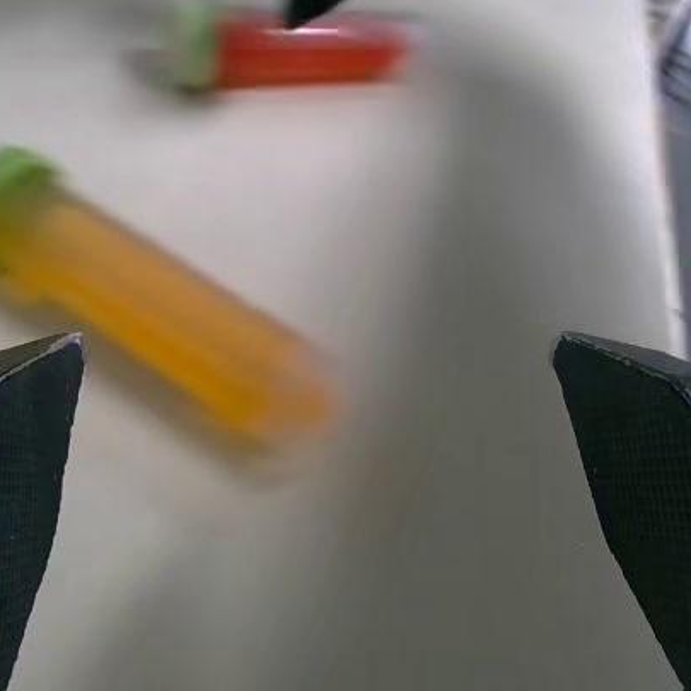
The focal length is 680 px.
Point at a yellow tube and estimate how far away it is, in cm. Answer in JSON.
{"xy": [53, 248], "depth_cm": 17.9}
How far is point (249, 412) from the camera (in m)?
0.160
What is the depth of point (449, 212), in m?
0.246
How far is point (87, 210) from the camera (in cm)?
18.6
